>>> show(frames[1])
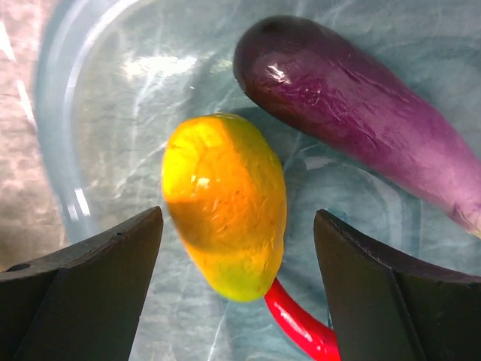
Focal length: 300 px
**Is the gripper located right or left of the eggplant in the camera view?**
left

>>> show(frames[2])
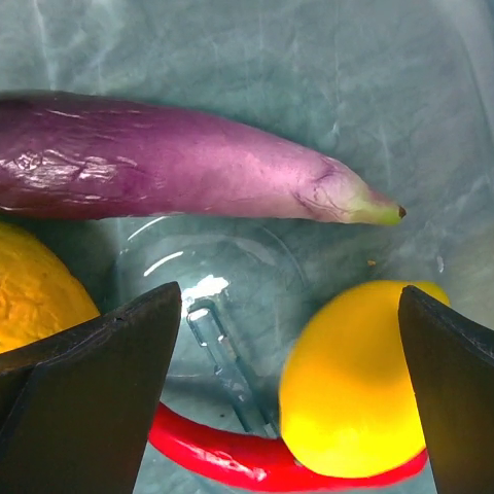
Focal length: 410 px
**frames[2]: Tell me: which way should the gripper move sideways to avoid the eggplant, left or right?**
right

